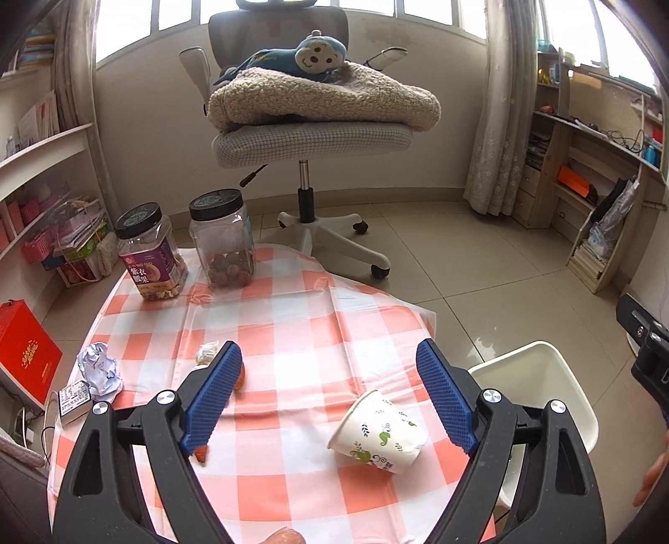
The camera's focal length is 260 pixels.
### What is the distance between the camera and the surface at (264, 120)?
About 0.449 metres

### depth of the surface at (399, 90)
About 0.455 metres

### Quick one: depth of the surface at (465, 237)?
About 1.084 metres

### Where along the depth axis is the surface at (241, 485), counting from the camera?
About 0.196 metres

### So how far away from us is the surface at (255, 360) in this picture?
About 0.329 metres

